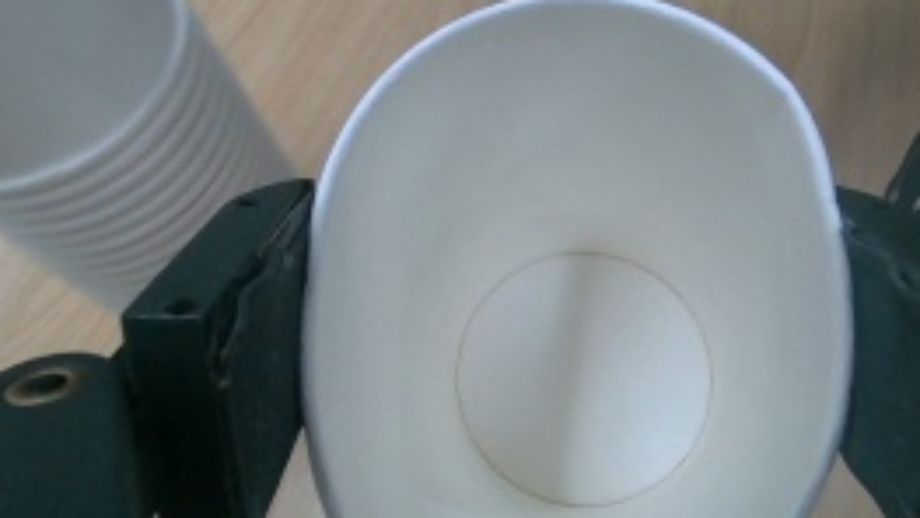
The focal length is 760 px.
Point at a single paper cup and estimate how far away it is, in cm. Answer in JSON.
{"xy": [571, 351], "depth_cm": 13.1}
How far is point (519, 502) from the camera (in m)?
0.118
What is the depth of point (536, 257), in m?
0.133
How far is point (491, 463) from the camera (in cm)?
12.8
